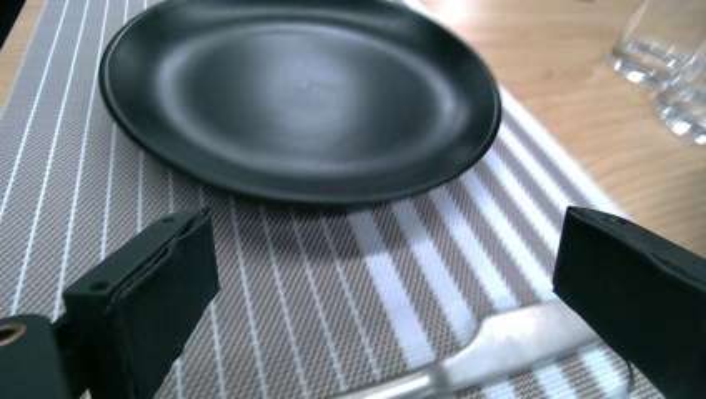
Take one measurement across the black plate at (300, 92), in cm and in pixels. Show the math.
Actual span ≈ 19.4 cm
Opposite edges: (105, 102), (500, 102)
Span in the image = 500 - 105 = 395 px
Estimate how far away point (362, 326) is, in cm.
13.7
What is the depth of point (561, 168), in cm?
21.5
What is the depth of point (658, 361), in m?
0.065
